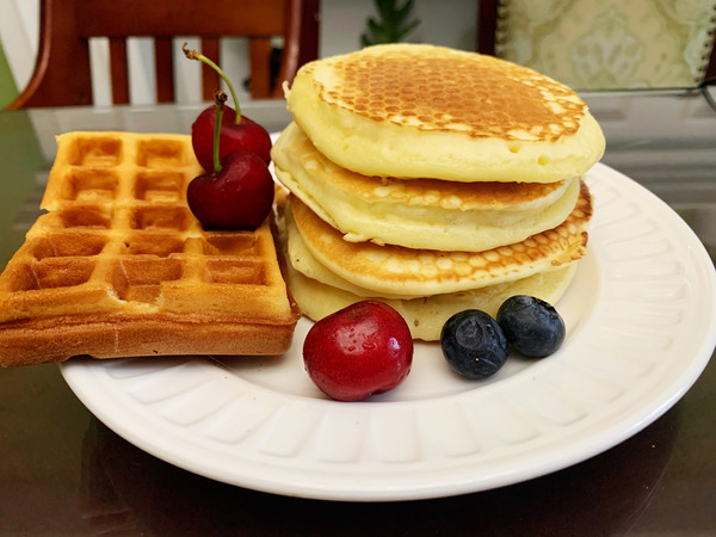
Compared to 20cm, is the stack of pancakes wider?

Nope

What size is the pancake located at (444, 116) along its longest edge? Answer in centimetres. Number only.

8.7

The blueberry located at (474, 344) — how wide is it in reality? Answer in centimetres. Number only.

1.6

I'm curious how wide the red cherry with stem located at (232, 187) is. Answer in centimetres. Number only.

2.5

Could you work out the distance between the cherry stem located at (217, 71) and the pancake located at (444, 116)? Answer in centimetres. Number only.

6.8

